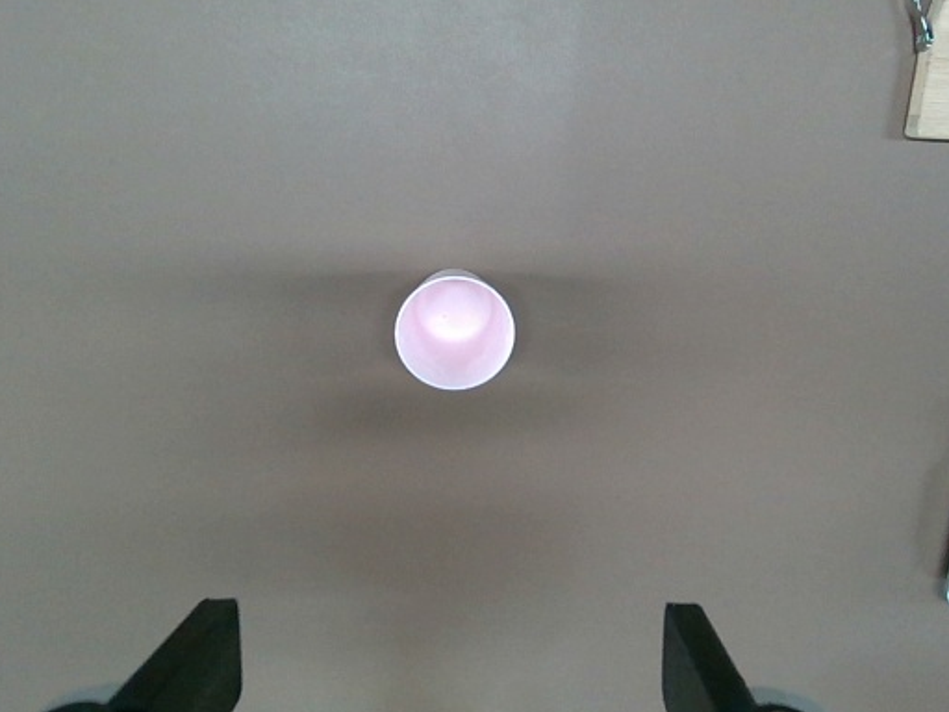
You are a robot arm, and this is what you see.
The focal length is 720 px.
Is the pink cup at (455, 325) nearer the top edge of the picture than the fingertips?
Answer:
yes
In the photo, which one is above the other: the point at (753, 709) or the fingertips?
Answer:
the fingertips
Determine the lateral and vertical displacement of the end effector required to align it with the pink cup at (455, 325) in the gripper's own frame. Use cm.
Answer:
2.5 to the left, 4.6 up
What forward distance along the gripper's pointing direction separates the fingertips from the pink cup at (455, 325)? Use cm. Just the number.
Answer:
38.1
